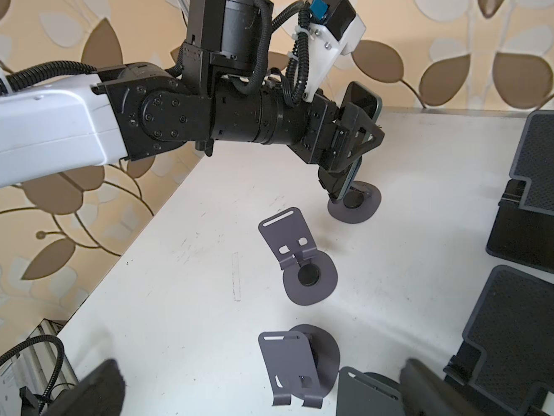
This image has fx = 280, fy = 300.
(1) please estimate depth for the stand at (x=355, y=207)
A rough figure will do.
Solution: Maybe 19 in.
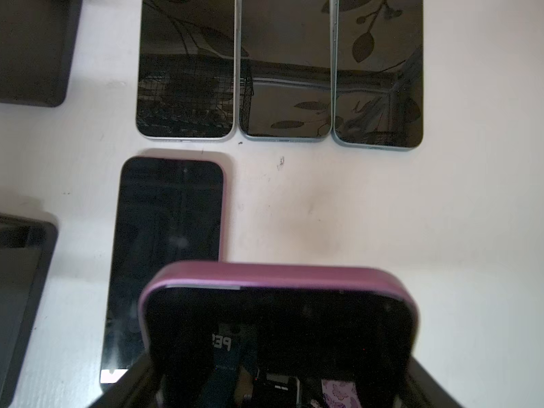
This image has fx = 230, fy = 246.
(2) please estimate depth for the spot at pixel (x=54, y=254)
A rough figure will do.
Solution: Maybe 6 in.
